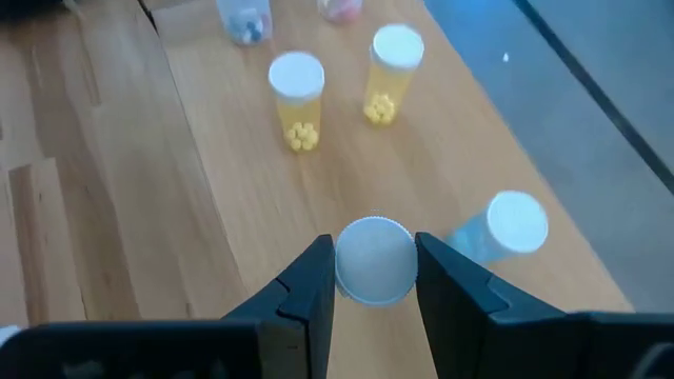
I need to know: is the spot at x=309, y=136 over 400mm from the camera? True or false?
False.

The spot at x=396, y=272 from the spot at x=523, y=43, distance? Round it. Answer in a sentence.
Between the spot at x=396, y=272 and the spot at x=523, y=43, the distance is 175cm.

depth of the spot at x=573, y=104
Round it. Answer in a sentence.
The distance from the camera to the spot at x=573, y=104 is 141cm.

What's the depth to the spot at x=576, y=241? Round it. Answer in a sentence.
In this image, the depth of the spot at x=576, y=241 is roughly 21cm.

